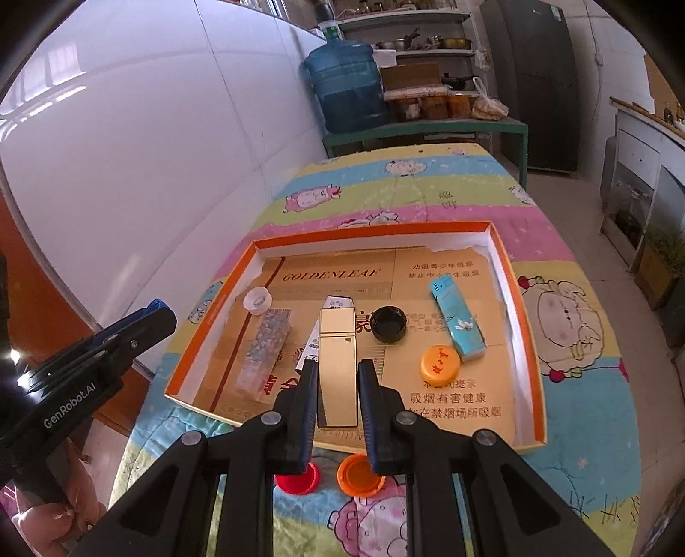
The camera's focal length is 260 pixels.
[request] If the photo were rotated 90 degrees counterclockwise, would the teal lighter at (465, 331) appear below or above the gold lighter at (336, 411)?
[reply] above
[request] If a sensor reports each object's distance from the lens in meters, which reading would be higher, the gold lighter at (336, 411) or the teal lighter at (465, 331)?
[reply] the teal lighter
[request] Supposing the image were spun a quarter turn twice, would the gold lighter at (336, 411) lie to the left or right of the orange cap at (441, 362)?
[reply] right
